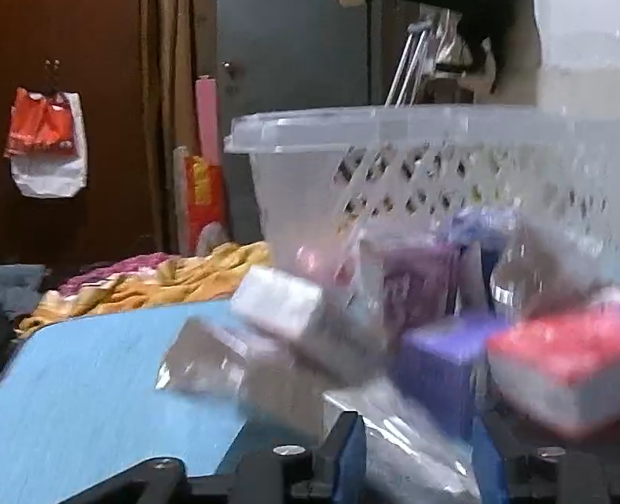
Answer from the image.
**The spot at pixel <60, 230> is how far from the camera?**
approx. 239.7 centimetres

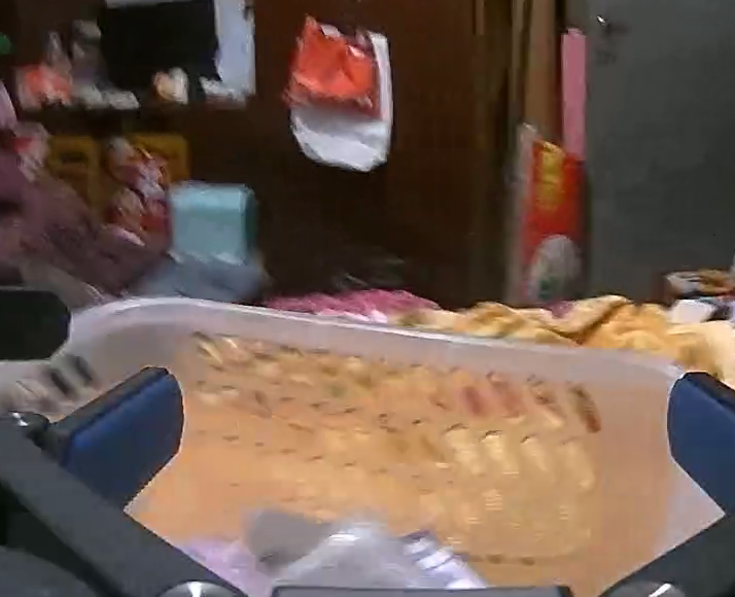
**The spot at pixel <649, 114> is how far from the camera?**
approx. 245.2 centimetres

